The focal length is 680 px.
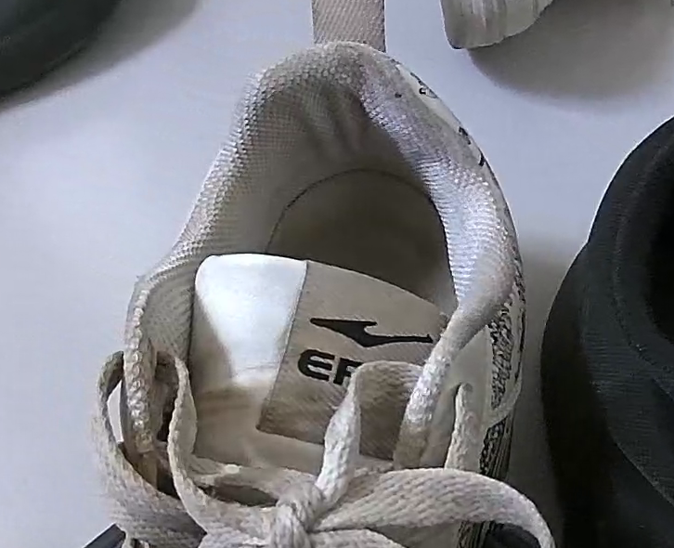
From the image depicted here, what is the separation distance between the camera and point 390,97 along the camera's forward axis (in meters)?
0.146

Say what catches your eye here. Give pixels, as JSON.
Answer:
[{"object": "white lace-up sneaker", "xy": [327, 307]}]

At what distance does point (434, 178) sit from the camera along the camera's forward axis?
0.156 meters

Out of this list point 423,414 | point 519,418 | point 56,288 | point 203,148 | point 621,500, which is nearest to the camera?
point 423,414

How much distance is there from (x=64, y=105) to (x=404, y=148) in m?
0.273

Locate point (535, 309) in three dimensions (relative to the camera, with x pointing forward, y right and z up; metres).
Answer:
(0.254, 0.075, -0.012)

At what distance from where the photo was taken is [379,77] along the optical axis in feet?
0.474

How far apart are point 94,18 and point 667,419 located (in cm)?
35.9

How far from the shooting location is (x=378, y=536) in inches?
3.62

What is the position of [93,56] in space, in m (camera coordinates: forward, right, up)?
(0.384, -0.143, 0.135)

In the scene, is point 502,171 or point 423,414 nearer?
point 423,414

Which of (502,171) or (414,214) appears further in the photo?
(502,171)

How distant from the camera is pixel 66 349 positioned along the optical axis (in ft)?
0.868

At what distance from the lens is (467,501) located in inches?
3.78

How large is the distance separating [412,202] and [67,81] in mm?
290

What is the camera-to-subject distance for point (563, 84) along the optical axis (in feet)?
1.106

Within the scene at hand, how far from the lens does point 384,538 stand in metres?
0.093
